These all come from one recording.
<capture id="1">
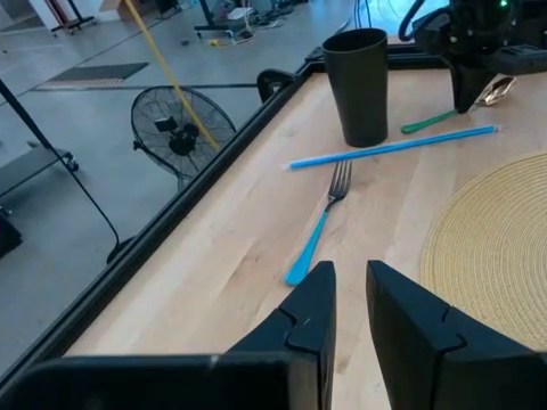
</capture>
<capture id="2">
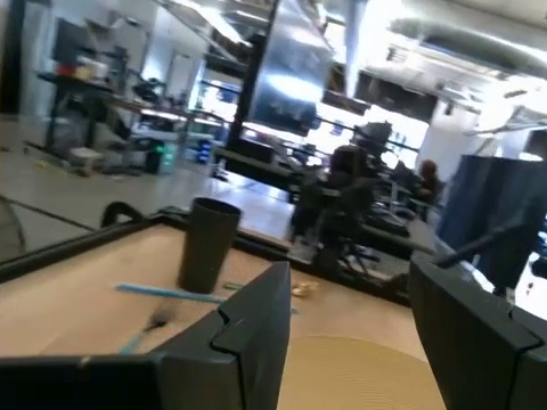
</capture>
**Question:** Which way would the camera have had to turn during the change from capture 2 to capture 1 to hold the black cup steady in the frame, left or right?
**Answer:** right

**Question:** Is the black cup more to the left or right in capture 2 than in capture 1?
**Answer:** left

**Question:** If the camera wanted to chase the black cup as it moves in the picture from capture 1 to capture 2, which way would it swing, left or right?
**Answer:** left

